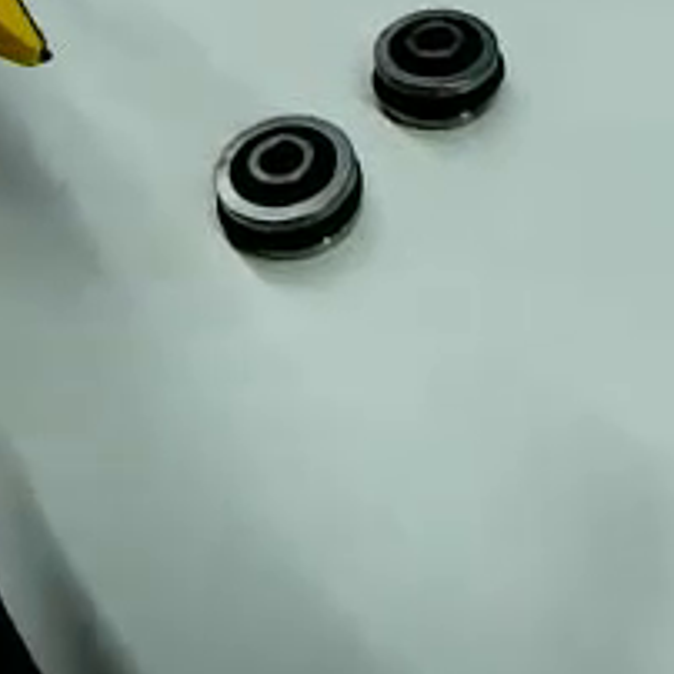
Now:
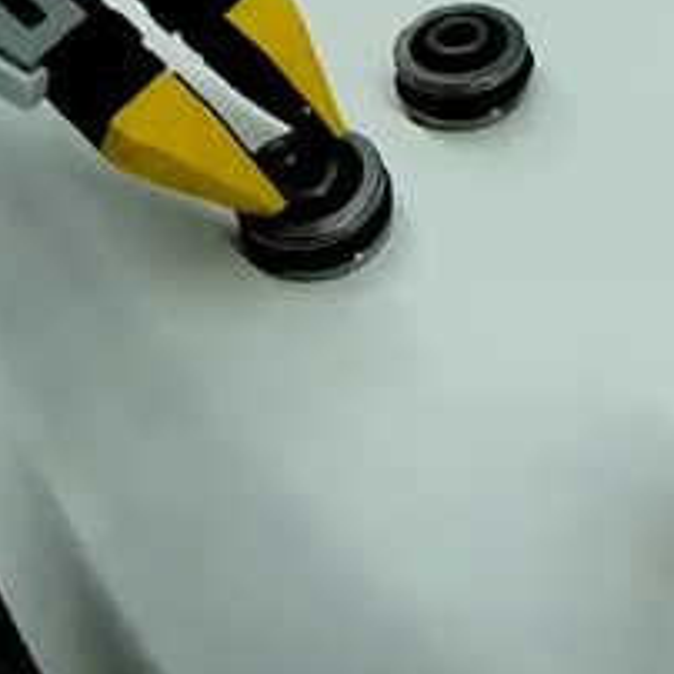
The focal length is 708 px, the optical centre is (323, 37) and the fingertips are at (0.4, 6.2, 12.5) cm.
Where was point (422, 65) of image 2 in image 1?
[399, 65]
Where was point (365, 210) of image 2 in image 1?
[337, 197]
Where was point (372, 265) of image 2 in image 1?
[342, 250]
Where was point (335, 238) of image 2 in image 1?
[307, 222]
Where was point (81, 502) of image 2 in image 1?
[55, 468]
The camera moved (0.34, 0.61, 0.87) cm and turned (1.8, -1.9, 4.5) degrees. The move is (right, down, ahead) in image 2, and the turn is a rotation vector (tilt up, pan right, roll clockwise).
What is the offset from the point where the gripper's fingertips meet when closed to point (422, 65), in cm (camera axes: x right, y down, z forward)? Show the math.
Same point in image 1: (399, 65)
Lens distortion: too large to triangulate
Depth by eye ≈ 21.3 cm
Right of the camera = (x - centre x) × depth / focal length = (422 - 323) × 21.3 / 708 = 3.0 cm
Down from the camera = (y - centre y) × depth / focal length = (65 - 37) × 21.3 / 708 = 0.8 cm
From the fingertips = (right, down, depth) - fingertips = (3.0, 0.8, 21.3) - (0.4, 6.2, 12.5) = (2.6, -5.4, 8.8) cm
Between the fingers? no
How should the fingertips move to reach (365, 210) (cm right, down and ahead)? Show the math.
Same point in image 1: (337, 197)
Lens distortion: small
Corrected for the turn = (337, 197) rotated by (-1.8, 1.9, -4.5) degrees = (374, 218)
Shift in x = 374 - 365 = 9 px, too small to triangulate
Depth by eye ≈ 17.6 cm
Right of the camera = (x - centre x) × depth / focal length = (365 - 323) × 17.6 / 708 = 1.0 cm
Down from the camera = (y - centre y) × depth / focal length = (210 - 37) × 17.6 / 708 = 4.3 cm
From the fingertips = (right, down, depth) - fingertips = (1.0, 4.3, 17.6) - (0.4, 6.2, 12.5) = (0.6, -1.9, 5.1) cm
Between the fingers? no
